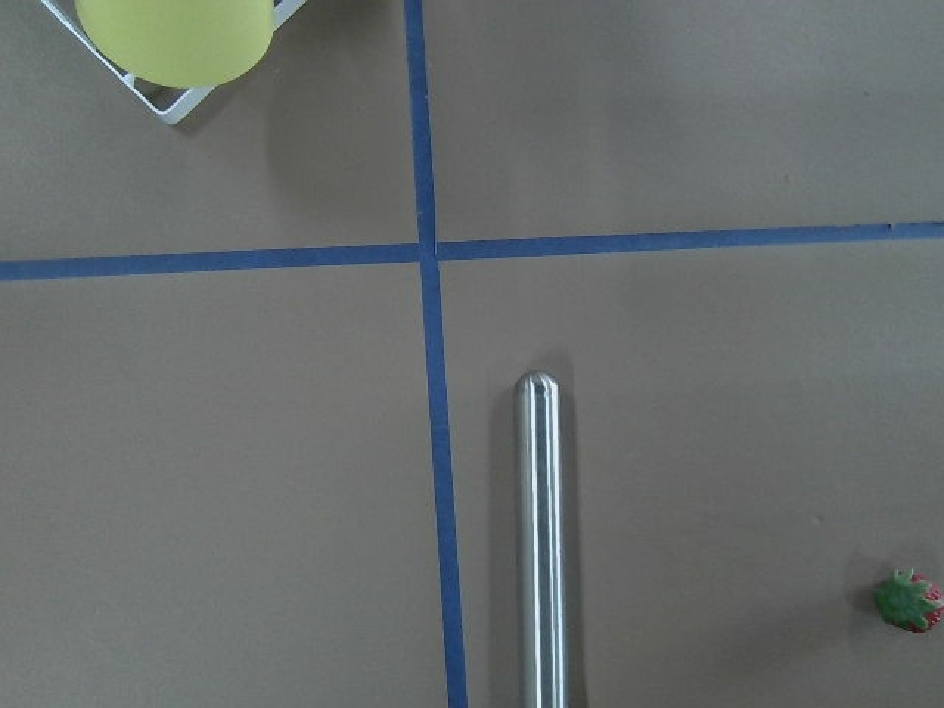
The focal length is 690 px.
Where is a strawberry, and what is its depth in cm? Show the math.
Location: (909, 601)
Opposite edges: (894, 625), (925, 578)
Span in the image = √((925 − 894)² + (625 − 578)²) = 56 px
Physical span ≈ 3.0 cm
Distance from the camera = focal length × physical span / span in the image = 690 × 3.0 / 56 = 37.0 cm
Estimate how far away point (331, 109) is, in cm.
36.1
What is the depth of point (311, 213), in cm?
35.7
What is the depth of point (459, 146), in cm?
36.7
